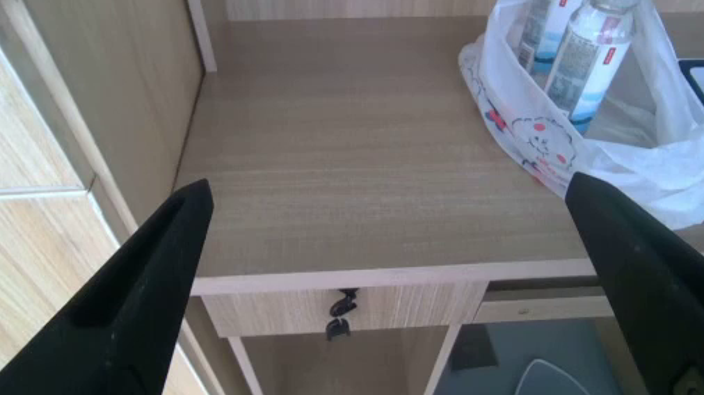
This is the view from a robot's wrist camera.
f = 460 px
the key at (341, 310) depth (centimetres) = 42.8
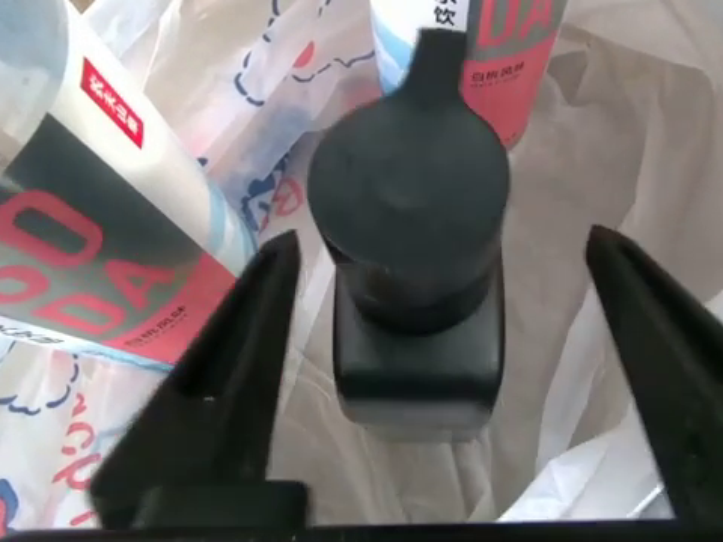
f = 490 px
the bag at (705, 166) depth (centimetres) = 20.0
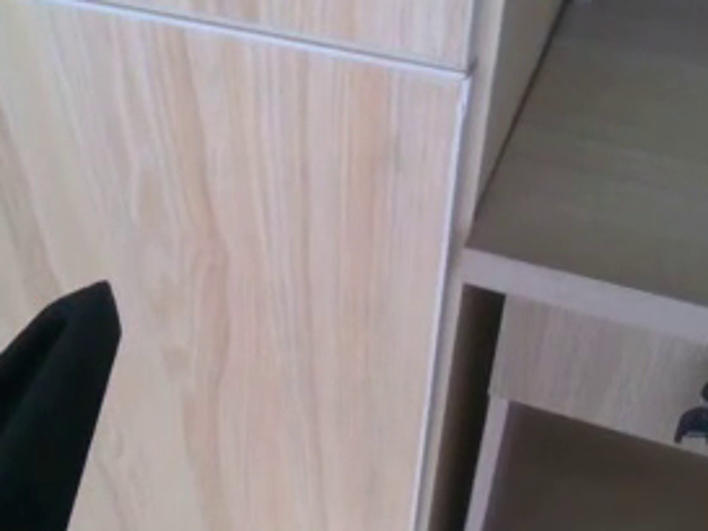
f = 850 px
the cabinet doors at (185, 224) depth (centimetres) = 56.8
